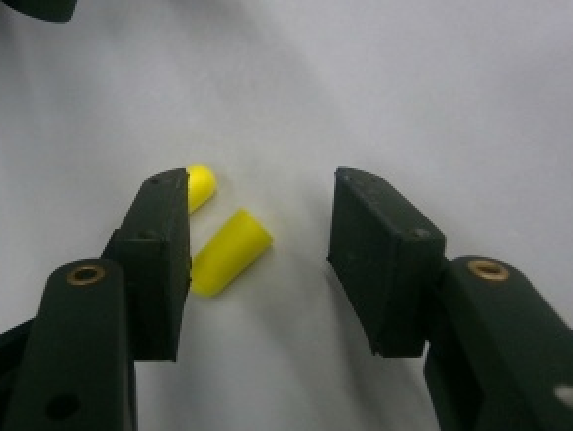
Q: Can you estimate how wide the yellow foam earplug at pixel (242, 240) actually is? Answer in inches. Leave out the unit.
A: 0.4
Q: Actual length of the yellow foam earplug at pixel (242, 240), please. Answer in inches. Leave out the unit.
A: 0.9
